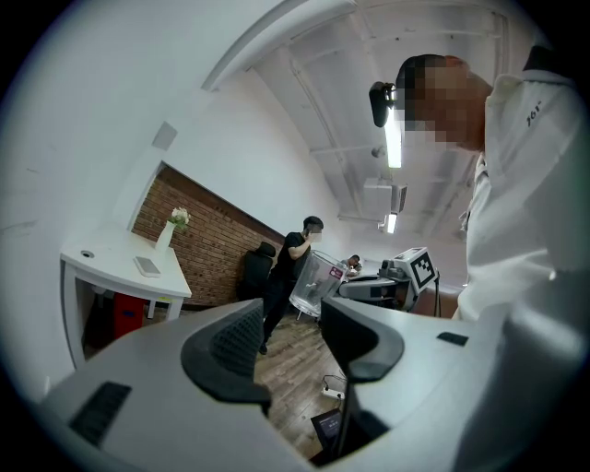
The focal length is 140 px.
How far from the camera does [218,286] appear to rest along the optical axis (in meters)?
1.67

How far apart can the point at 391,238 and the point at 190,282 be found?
5.55 meters

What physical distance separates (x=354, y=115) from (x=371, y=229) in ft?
13.18

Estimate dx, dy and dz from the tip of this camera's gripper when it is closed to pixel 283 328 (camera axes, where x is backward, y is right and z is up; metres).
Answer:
(-1.877, -0.167, -1.450)

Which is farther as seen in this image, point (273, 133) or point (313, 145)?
point (313, 145)

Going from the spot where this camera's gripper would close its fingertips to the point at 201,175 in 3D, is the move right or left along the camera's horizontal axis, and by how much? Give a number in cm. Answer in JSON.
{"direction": "left", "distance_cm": 93.2}

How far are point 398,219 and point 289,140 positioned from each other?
4.06 m

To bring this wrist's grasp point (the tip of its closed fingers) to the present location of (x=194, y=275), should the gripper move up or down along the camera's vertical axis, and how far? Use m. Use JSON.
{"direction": "down", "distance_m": 0.420}

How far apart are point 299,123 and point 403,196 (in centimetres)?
249.9

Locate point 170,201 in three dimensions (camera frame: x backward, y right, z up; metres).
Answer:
(-1.103, -1.226, 0.334)

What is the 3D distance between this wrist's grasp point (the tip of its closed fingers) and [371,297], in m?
0.17

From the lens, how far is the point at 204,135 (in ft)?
3.60

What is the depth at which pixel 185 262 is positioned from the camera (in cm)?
131.6

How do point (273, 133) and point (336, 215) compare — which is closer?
point (273, 133)

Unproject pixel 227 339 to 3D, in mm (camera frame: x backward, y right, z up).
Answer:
(-60, -36, -56)

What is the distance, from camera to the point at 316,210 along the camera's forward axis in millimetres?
3086

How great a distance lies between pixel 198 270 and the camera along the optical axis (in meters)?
1.44

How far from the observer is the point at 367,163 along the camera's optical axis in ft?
8.53

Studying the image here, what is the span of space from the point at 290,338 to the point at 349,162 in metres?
3.52

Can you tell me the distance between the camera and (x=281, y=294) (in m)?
1.38

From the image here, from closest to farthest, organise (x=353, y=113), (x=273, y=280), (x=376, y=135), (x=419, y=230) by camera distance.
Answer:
(x=273, y=280) < (x=353, y=113) < (x=376, y=135) < (x=419, y=230)

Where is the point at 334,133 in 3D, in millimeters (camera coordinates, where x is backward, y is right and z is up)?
(-2163, 742, 1858)

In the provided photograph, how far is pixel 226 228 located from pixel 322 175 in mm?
2472

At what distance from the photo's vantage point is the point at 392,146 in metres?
1.56

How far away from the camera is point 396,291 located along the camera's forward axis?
8.10 inches

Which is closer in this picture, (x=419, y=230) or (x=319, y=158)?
(x=319, y=158)

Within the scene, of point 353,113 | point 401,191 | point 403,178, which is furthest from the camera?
point 403,178
